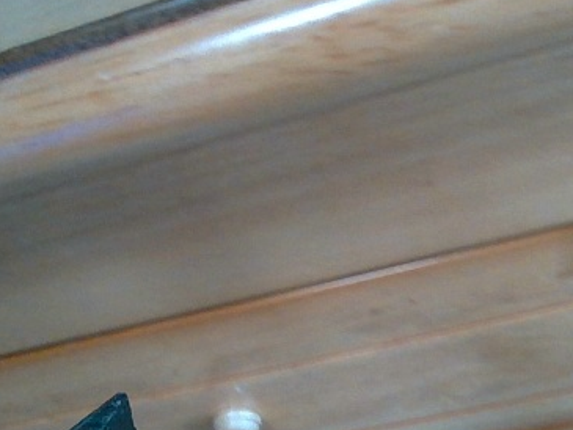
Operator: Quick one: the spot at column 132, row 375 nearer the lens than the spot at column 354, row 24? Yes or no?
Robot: no
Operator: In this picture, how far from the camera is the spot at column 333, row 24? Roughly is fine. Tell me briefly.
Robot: 10 centimetres.
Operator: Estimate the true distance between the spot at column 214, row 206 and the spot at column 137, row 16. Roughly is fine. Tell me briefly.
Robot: Just about 5 centimetres.
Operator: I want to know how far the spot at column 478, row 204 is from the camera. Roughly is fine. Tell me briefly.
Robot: About 15 centimetres from the camera.
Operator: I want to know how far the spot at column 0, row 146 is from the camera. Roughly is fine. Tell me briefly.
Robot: Its depth is about 12 centimetres.
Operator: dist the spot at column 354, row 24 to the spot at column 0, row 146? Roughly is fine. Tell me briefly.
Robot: The distance is about 7 centimetres.
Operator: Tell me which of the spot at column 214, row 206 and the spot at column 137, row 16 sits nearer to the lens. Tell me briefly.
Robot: The spot at column 137, row 16 is the nearer one.
